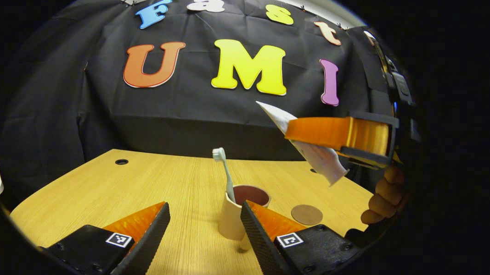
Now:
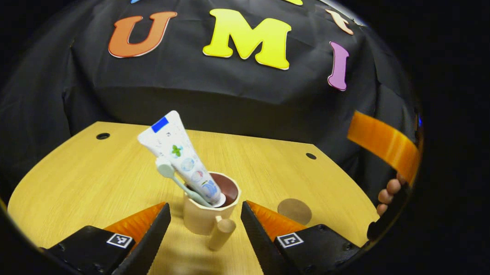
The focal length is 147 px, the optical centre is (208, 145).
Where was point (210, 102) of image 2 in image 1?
[220, 130]
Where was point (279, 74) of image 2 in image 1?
[278, 99]
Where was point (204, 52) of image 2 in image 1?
[213, 84]
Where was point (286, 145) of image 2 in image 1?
[291, 164]
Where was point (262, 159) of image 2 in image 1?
[271, 177]
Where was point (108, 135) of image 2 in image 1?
[126, 161]
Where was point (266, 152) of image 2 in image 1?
[274, 171]
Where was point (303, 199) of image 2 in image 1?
[314, 204]
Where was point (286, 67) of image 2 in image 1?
[283, 93]
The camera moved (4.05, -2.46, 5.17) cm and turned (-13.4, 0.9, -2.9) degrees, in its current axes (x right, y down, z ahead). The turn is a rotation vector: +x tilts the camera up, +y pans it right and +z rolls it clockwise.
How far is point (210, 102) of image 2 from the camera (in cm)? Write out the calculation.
In image 1: (220, 130)
Lens distortion: too large to triangulate
Depth by eye ~ 51.9 cm
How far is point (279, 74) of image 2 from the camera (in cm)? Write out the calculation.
In image 1: (278, 99)
Lens distortion: too large to triangulate
Depth by eye ~ 46.1 cm
